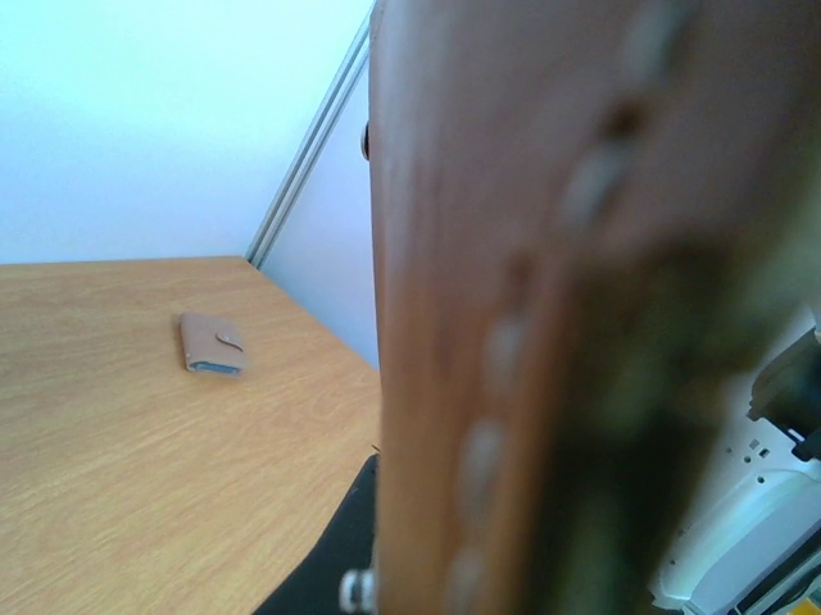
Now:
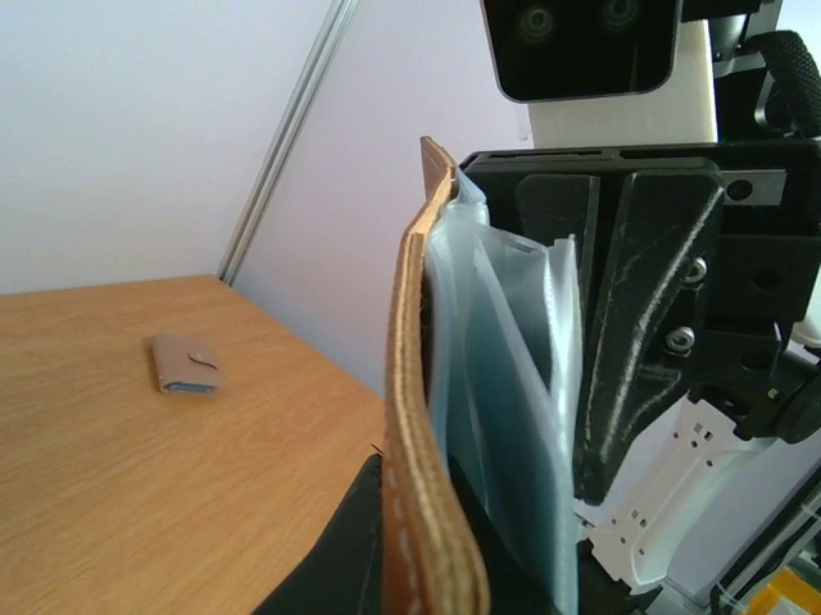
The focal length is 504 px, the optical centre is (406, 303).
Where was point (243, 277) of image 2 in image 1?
[271, 260]
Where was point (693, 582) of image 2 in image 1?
[710, 604]
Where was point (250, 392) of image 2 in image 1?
[274, 377]
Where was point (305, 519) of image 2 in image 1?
[323, 508]
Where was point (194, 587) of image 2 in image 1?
[212, 567]
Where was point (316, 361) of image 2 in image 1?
[339, 350]
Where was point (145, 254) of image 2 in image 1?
[178, 231]
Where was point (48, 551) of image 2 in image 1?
[74, 520]
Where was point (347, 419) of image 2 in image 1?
[367, 410]
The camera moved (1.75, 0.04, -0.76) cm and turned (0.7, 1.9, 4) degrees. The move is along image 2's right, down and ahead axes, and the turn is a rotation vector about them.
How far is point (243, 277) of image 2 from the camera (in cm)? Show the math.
Match in image 1: (271, 260)
Lens distortion: small
Without the rotation = (271, 260) rotated by (-0.7, -1.9, -4) degrees = (251, 276)
Disparity in x = 251 - 243 = 8 px, too small to triangulate
Estimated depth ≈ 99.3 cm
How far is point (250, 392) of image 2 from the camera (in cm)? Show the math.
Match in image 1: (274, 377)
Lens distortion: small
Without the rotation = (274, 377) rotated by (-0.7, -1.9, -4) degrees = (261, 394)
Disparity in x = 261 - 250 = 11 px
Pixels from centre = 261 - 406 = -145 px
Depth = (focal length · move right - pixels from centre · move ahead) / disparity = (504 · 1.75 - (-145) · (-0.76)) / 11 = (882 - 110.2) / 11 = 771.8 / 11 = 70.2 cm
